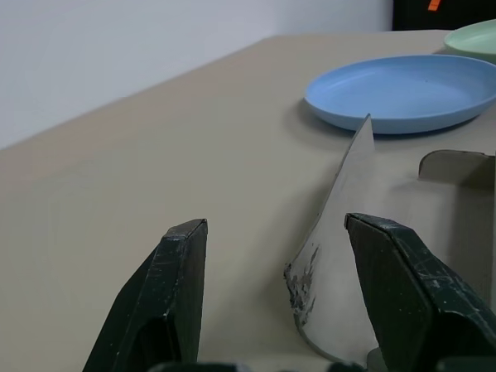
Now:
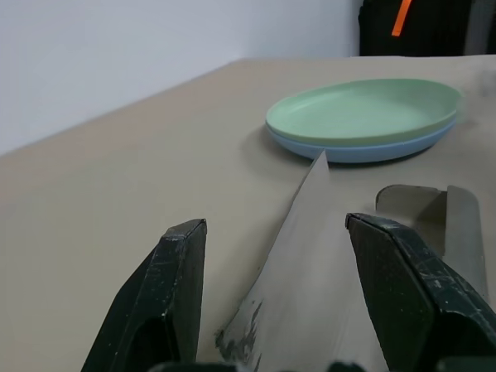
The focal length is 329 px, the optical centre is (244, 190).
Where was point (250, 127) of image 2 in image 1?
[287, 101]
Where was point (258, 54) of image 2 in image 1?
[289, 31]
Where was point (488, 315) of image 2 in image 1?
on the gripper
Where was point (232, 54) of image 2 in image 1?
[263, 31]
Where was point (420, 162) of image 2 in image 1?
[465, 132]
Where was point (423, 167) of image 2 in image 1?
[469, 137]
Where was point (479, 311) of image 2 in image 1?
on the gripper
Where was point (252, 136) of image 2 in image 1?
[290, 109]
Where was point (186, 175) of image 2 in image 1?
[227, 146]
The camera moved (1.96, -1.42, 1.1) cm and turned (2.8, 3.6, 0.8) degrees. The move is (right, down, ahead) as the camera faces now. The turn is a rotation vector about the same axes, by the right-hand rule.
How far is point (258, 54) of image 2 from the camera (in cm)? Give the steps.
In image 1: (289, 31)
Lens distortion: small
Without the rotation = (289, 31) rotated by (-2.8, -3.6, -0.8) degrees = (265, 51)
Disparity in x = 265 - 258 = 7 px, too small to triangulate
Estimated depth ~ 85.1 cm
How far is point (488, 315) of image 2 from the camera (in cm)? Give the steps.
In image 1: it moves with the camera, so can't triangulate
Estimated depth ~ 5.9 cm
